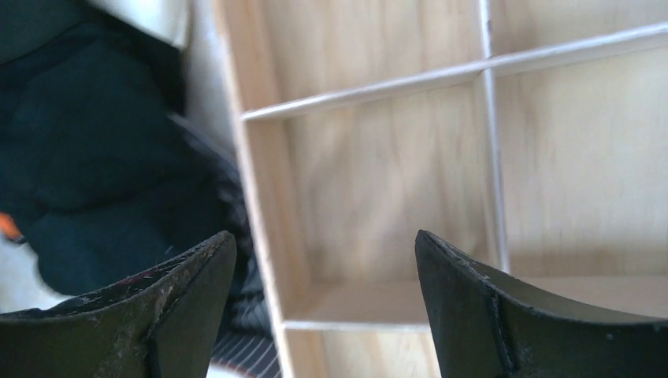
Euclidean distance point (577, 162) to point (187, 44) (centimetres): 23.5
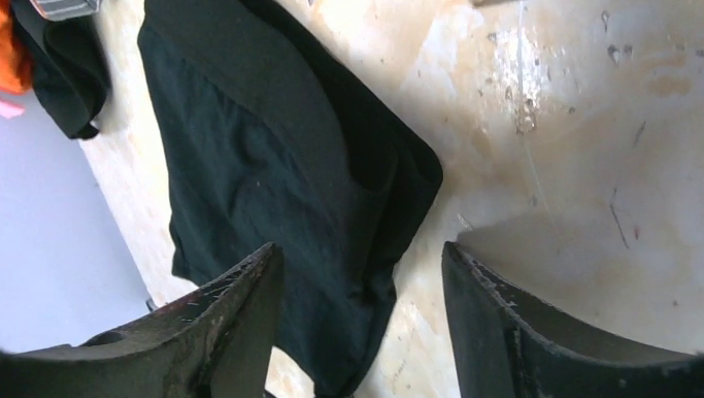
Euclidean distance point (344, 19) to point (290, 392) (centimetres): 30.3
